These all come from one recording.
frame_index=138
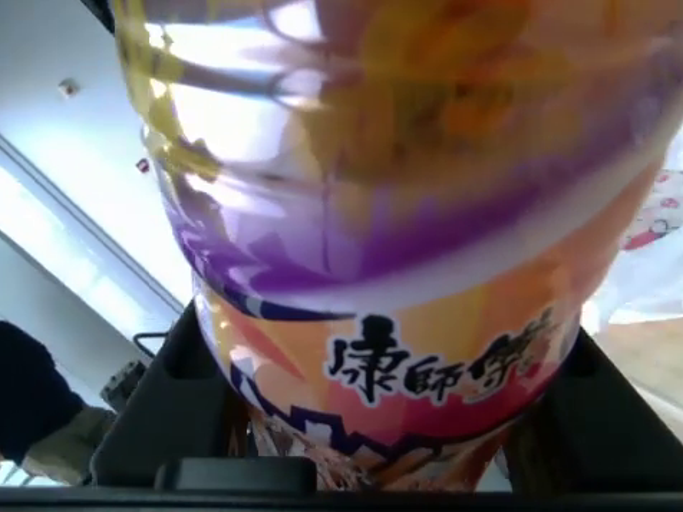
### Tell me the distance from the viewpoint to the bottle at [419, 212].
5.1 centimetres or so.

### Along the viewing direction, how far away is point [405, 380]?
About 6.3 centimetres from the camera.

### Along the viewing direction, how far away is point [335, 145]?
Depth: 4.9 centimetres.

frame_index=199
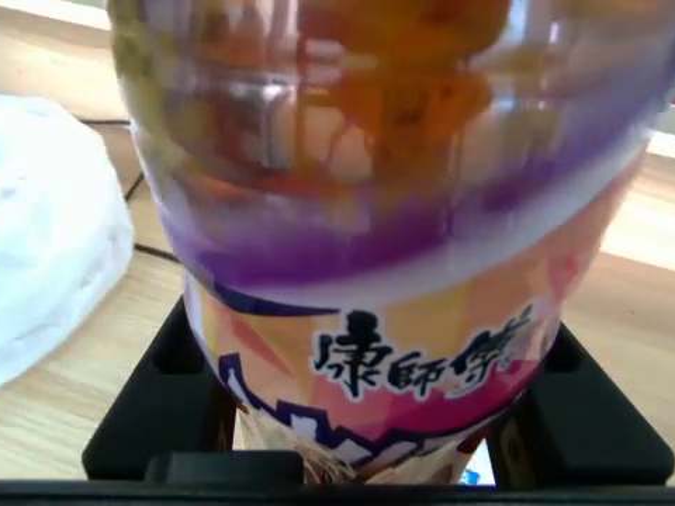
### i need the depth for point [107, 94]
It's 58.6 centimetres away.

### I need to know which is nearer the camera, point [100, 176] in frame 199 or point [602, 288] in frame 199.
Point [100, 176] in frame 199 sits closer.

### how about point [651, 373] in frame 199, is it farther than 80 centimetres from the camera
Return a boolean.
false

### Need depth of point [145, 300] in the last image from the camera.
Point [145, 300] in the last image sits about 38.2 centimetres away.

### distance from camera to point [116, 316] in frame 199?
It's roughly 36.1 centimetres from the lens.

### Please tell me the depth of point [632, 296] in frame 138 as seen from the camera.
About 36.9 centimetres.

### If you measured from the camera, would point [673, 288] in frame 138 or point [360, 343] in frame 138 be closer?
That's point [360, 343] in frame 138.

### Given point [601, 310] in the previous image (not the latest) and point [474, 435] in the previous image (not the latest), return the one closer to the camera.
Point [474, 435] in the previous image (not the latest) is nearer.

